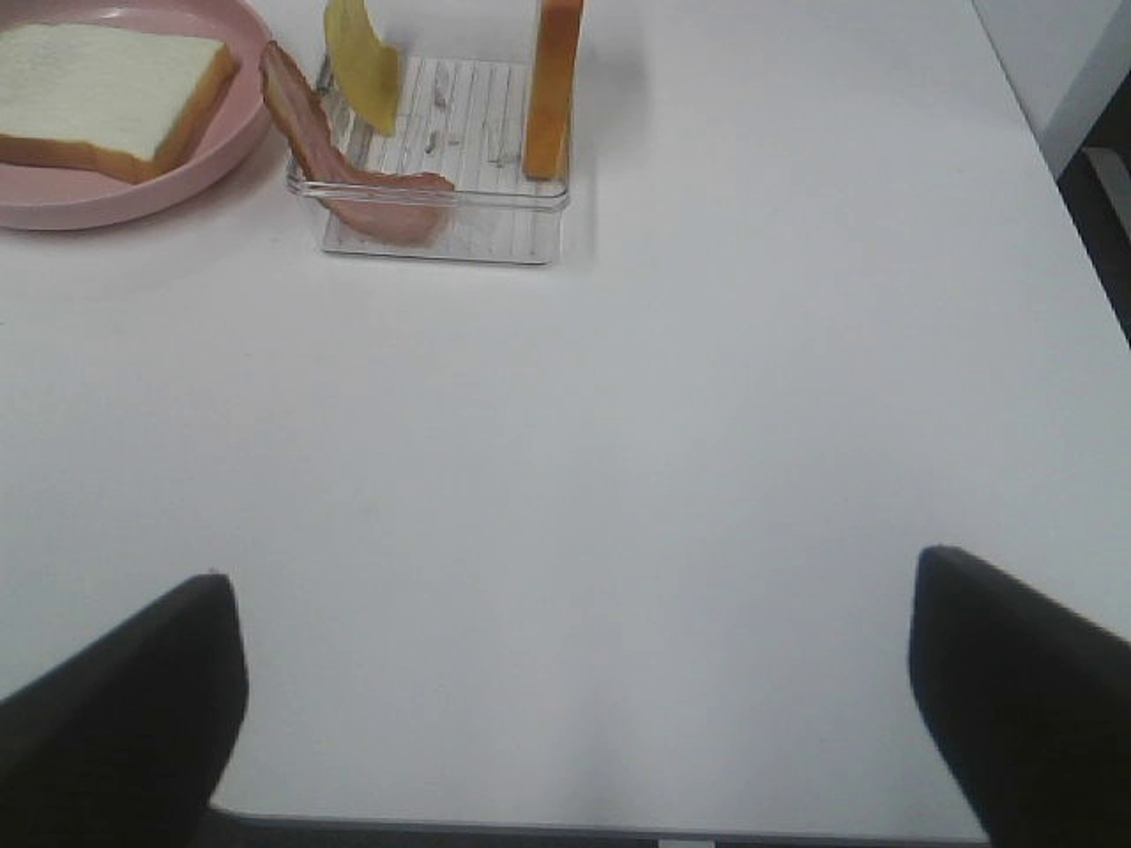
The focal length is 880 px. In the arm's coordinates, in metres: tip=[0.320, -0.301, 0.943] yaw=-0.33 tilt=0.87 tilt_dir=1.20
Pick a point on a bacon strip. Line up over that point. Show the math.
Bacon strip: at (414, 221)
Going straight down, the gripper lands at: (518, 781)
Gap right in the picture ≈ -0.057 m
Gap up in the picture ≈ 0.253 m
Picture right, in the arm's axes = (cos(yaw), sin(yaw)) = (cos(-0.33), sin(-0.33)) = (0.946, -0.324)
Picture up, in the arm's axes = (-sin(yaw), cos(yaw)) = (0.324, 0.946)
Move = gap right × picture right + gap up × picture up = -0.057 × (0.946, -0.324) + 0.253 × (0.324, 0.946) = (0.028, 0.258) m
Target = tip + move = (0.320, -0.301) + (0.028, 0.258) = (0.348, -0.043) m
Distance to move = √(0.028² + 0.258²) = 0.260 m
Lined up already (within 0.02 m)? 0.260 ≥ 0.02, so no
